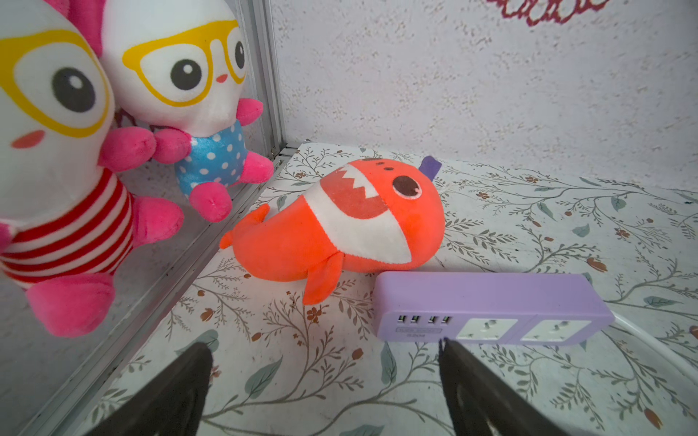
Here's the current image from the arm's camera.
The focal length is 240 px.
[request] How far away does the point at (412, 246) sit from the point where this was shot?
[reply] 16.6 centimeters
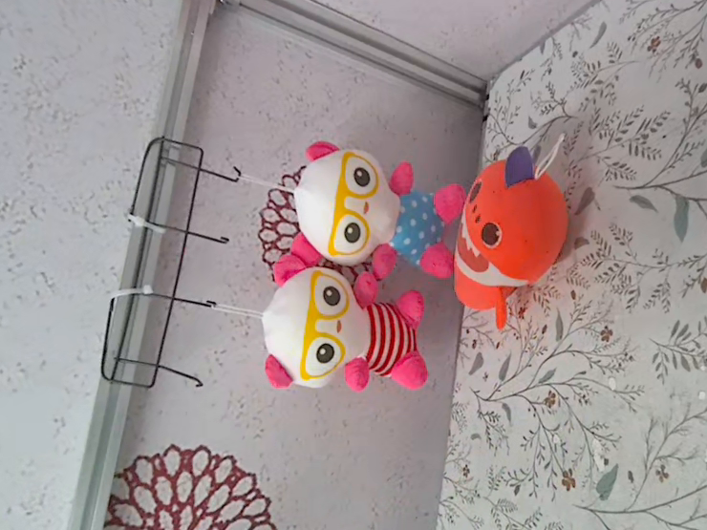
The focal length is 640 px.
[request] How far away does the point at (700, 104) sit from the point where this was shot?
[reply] 48.5 centimeters
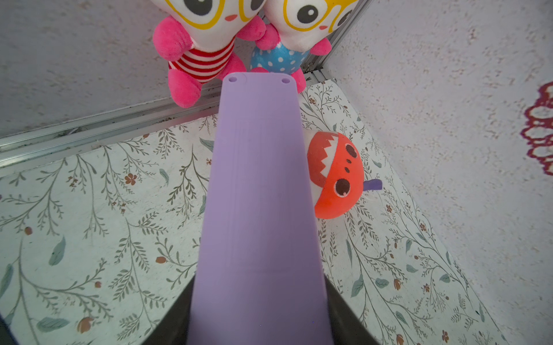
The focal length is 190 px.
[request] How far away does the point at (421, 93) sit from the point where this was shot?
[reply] 35.7 centimeters
